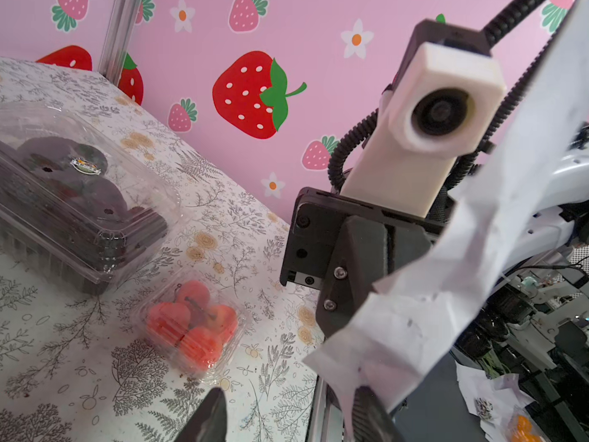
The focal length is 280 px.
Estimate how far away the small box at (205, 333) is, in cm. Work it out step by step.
True size ≈ 10.1 cm
Opposite edges: (158, 290), (231, 357)
Apparent size = √((231 − 158)² + (357 − 290)²) = 99 px
Depth = focal length × true size ÷ apparent size = 280 × 10.1 ÷ 99 = 28.6 cm
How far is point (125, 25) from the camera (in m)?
0.648
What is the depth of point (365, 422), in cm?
7.8
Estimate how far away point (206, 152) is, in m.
0.709
